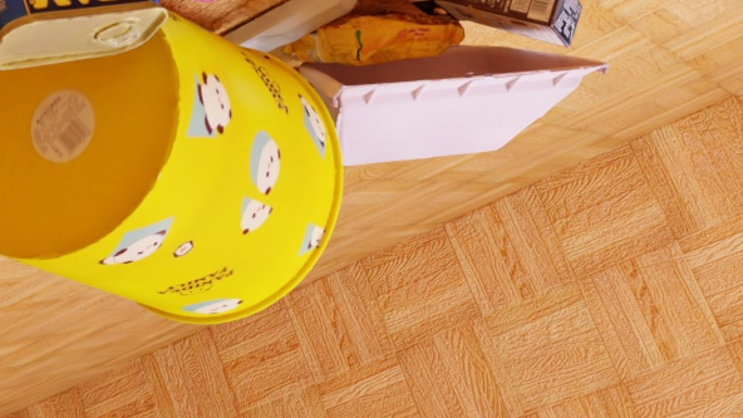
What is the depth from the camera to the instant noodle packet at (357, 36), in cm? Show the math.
Edge pixels: (272, 52), (464, 36)
Actual size across the line of sight ≈ 16.9 cm
Apparent size = √((464 - 272)² + (52 - 36)²) = 193 px
Focal length ≈ 1150 px
Depth = focal length · actual size / apparent size = 1150 · 16.9 / 193 = 100.7 cm
